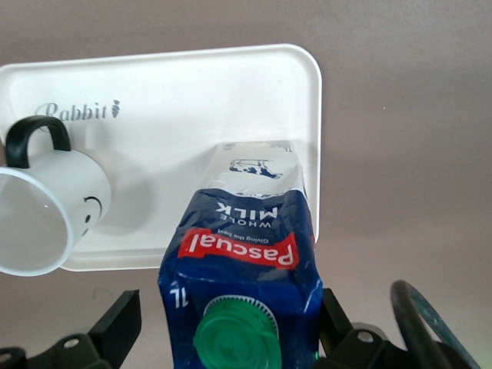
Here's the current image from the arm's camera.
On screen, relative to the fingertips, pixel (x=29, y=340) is lower.
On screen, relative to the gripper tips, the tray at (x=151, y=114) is higher.
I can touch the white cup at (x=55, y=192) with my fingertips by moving 130 mm left, 48 mm up and 61 mm forward.
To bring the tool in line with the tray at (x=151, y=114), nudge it left.
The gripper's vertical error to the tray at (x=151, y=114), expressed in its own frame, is 112 mm up.
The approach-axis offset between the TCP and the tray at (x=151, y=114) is 132 mm.
